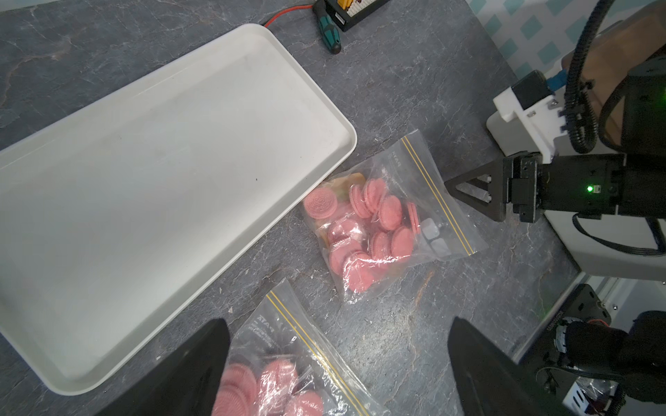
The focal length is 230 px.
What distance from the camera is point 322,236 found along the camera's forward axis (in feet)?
0.968

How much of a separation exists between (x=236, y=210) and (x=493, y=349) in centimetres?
27.4

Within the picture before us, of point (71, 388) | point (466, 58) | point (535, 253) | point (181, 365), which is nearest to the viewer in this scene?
point (181, 365)

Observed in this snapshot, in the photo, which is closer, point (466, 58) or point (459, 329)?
point (459, 329)

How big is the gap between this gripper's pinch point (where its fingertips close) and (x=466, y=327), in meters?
0.049

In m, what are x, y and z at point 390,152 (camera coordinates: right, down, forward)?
(0.084, -0.073, 0.364)

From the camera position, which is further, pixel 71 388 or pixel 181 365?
pixel 71 388

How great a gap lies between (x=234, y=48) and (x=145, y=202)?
22.4cm

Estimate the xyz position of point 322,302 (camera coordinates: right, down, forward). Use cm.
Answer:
(-1.7, 11.8, 29.3)

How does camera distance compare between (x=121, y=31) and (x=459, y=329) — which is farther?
(x=121, y=31)

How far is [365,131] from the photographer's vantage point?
0.362m

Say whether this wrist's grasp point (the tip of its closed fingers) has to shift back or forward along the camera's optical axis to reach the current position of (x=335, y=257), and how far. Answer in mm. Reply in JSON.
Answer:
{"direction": "forward", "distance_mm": 172}

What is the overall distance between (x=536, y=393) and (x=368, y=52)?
1.457 ft

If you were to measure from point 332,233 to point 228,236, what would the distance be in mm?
125

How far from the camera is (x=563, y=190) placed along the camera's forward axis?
245 millimetres

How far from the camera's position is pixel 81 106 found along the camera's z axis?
0.272m

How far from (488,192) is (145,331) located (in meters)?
0.404

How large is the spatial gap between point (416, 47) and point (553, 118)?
26.9 cm

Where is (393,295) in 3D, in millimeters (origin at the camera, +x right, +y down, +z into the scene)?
(79, 119, 316)

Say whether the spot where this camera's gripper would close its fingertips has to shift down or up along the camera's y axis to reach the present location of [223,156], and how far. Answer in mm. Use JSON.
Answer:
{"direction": "up", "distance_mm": 104}

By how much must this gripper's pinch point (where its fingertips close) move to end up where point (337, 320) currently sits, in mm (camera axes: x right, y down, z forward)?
(2, 88, 197)

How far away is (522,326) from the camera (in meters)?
0.353

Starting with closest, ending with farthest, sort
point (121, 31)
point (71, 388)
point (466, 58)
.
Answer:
point (71, 388)
point (121, 31)
point (466, 58)

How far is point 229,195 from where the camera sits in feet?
0.940

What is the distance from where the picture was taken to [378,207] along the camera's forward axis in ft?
1.009

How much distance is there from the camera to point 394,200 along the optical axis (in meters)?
0.316

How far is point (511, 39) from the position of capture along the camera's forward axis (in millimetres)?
504
